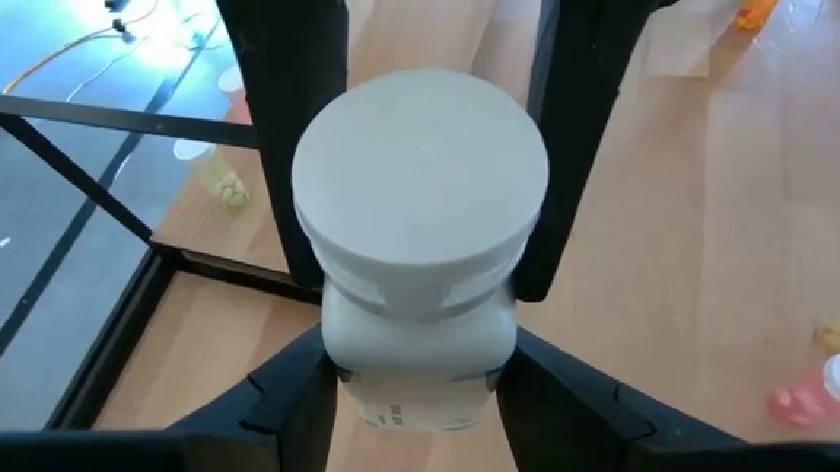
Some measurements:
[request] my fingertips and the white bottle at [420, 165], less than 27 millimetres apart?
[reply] nope
